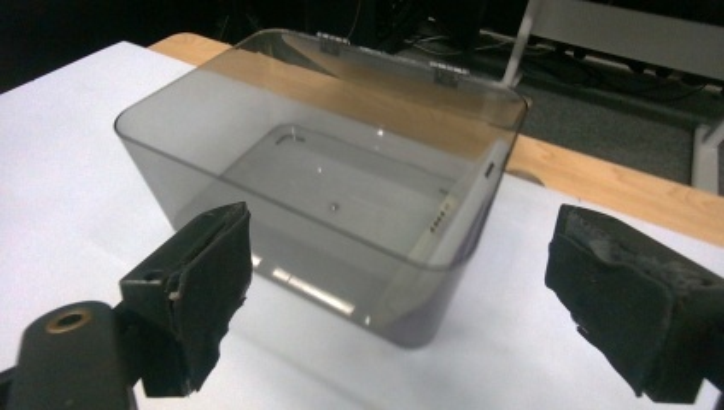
I need to know which of point <566, 363> and point <190, 55> is farther from the camera.
Answer:
point <190, 55>
Please identify which of point <675, 385> and point <321, 173> is nearest the camera.
Answer:
point <675, 385>
Work out how far the box at <330, 181> is from the camera's viewpoint.
Answer:
33.6 cm
Seen from the camera, which is farther off, point <443, 195> or point <456, 385>?
Answer:
point <443, 195>
Does point <28, 219> sit beyond the 10 cm mark from the camera? True or false?
Answer:
true
